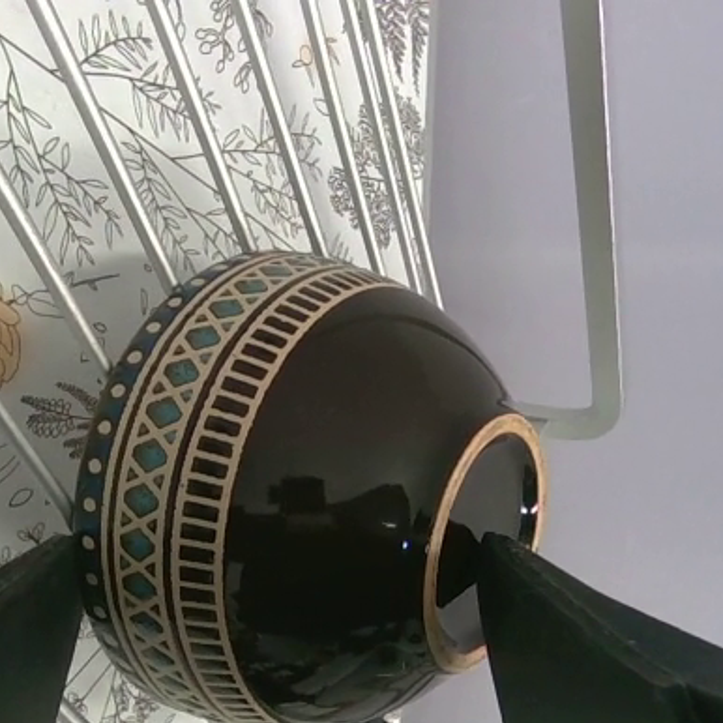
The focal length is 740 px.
How wide does the hand have to open to take the dark patterned bowl? No need to be exact.
=> Around 0.07 m, I'd say.
From this vantage point, how far off is the dark patterned bowl? No need to be exact.
=> 0.12 m, roughly.
